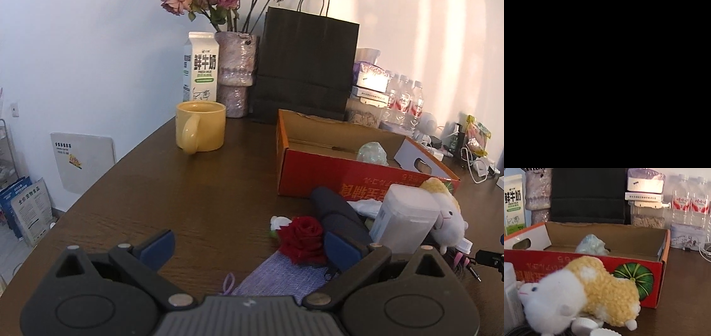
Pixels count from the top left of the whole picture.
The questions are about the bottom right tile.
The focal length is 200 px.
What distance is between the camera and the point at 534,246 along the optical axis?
503 millimetres

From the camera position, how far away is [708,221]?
0.610 metres

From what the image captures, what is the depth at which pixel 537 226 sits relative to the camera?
52.1cm

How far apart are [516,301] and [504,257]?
143mm

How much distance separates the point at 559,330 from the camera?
0.184m

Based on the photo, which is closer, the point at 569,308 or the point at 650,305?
the point at 569,308

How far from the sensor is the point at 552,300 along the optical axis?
184 millimetres

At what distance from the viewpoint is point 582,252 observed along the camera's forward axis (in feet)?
1.266

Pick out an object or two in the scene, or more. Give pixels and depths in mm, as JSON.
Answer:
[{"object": "fluffy toy", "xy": [583, 296], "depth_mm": 211}, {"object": "red box", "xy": [558, 260], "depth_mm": 297}]

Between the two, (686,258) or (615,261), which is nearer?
(615,261)

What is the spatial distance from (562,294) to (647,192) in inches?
17.85

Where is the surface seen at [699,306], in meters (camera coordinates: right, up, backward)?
(0.143, -0.080, -0.284)

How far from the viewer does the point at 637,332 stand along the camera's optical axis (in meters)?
0.230

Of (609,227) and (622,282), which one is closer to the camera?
(622,282)

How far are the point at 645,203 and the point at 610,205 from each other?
0.111m

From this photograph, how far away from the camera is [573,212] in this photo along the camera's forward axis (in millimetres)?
672

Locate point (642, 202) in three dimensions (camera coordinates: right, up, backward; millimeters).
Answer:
(97, 145, -568)

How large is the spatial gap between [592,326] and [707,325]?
6.20 inches
